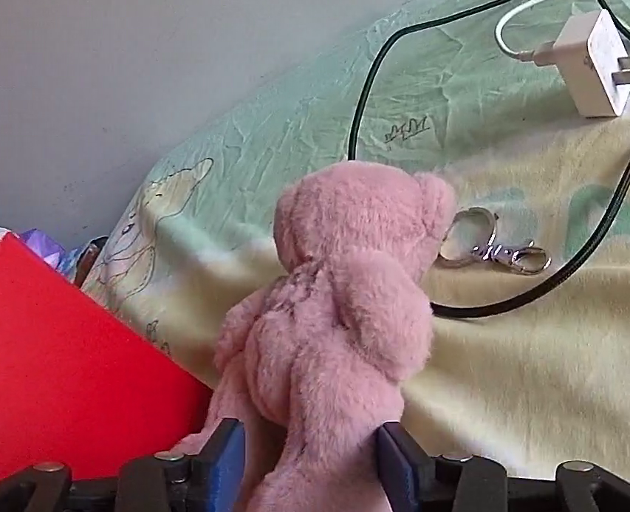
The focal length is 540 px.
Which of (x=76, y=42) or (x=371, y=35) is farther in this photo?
(x=76, y=42)

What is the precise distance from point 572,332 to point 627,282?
24 millimetres

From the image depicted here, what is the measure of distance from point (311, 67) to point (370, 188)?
1.124 feet

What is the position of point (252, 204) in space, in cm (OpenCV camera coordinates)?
(-4.3, -3.6, 37.7)

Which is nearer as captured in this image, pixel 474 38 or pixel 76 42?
pixel 474 38

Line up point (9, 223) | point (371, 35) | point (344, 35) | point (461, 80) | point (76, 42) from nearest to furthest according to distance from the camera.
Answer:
point (461, 80), point (371, 35), point (344, 35), point (76, 42), point (9, 223)

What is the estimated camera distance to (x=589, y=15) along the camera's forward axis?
0.644 feet

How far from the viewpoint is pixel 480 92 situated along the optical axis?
0.281 m

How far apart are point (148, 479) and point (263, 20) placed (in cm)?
49.6

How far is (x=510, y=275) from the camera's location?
0.615ft

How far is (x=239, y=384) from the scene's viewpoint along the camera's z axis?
0.174m

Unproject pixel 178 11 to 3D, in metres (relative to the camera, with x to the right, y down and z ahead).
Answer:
(-0.136, -0.248, 0.505)

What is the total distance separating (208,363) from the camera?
0.883 feet

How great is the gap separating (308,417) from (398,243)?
70 millimetres

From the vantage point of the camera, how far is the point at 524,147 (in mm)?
229

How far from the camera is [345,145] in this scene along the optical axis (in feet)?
1.129

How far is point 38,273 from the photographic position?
0.616 feet
